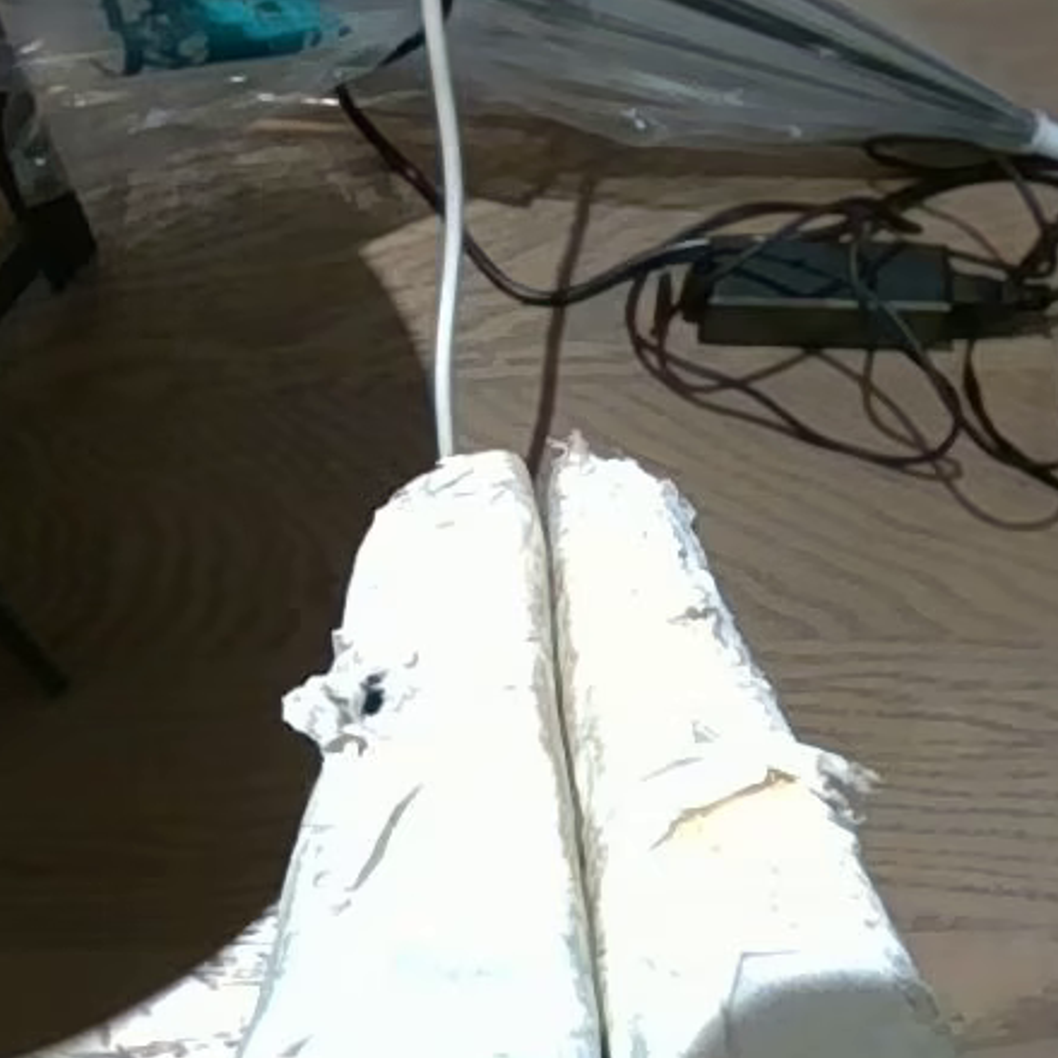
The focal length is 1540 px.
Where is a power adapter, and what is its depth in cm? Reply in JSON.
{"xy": [775, 296], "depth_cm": 71.6}
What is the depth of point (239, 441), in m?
0.724
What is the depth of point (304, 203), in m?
0.754
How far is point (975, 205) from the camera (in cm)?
73.3
